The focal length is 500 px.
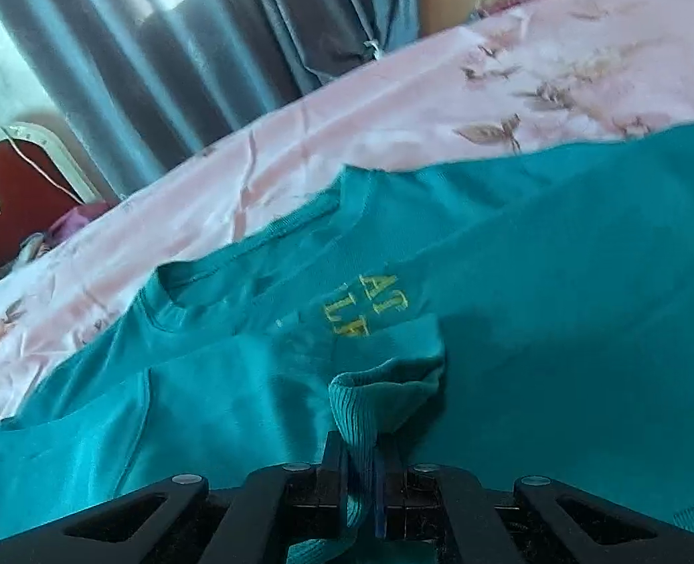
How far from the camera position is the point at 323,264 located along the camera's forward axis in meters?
0.275

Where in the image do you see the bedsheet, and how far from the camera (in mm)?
[630, 56], 317 mm

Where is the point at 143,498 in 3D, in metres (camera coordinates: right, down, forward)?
(-0.038, 0.039, 0.079)

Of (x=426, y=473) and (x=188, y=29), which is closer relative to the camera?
(x=426, y=473)

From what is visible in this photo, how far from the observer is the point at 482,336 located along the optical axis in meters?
0.195

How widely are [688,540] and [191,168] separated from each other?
0.498 m

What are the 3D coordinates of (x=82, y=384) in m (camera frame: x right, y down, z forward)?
(-0.184, 0.067, 0.306)

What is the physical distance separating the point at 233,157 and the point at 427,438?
1.168ft

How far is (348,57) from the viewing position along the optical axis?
1404mm

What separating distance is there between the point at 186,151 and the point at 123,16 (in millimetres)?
494

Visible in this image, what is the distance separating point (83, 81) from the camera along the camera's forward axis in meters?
1.308

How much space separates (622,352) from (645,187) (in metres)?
0.102

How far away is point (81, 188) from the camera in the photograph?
5.115 feet

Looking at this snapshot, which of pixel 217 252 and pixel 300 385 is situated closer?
pixel 300 385

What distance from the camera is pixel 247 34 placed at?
130.9 centimetres

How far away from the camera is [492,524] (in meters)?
0.071

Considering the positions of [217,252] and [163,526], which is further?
[217,252]

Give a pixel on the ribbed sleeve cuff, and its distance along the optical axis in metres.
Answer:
[382, 397], 0.144 metres

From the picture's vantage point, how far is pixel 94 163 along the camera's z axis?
150.3cm
